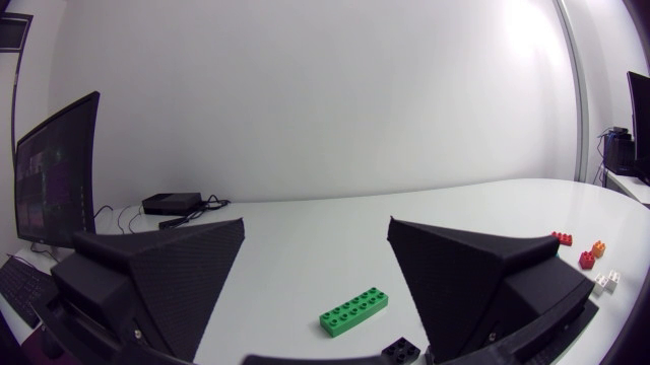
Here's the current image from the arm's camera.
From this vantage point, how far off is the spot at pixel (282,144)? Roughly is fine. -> Around 79 centimetres
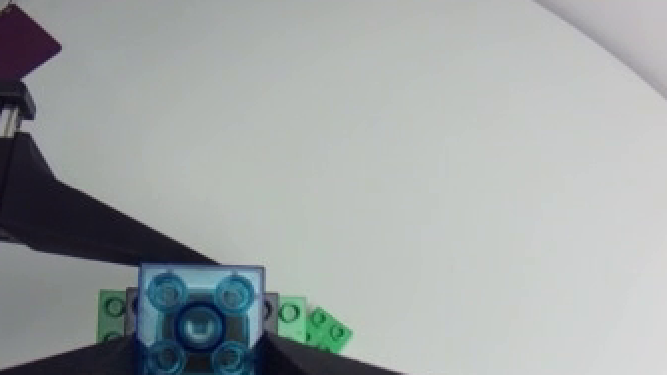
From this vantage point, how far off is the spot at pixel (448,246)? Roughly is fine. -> Around 35 centimetres
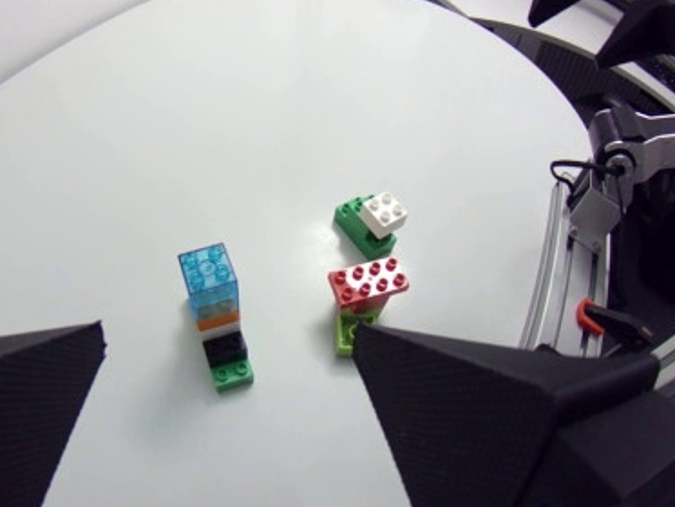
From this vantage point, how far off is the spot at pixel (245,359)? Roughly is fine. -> Around 31 centimetres
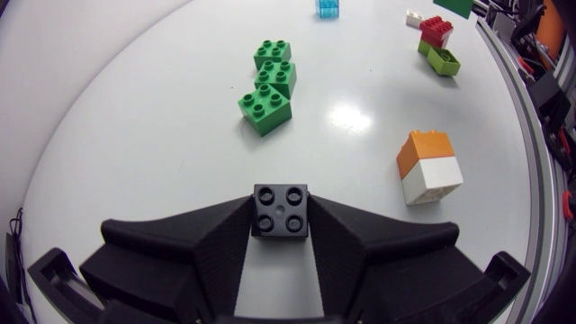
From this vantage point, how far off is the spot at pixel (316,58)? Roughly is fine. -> Around 21 centimetres
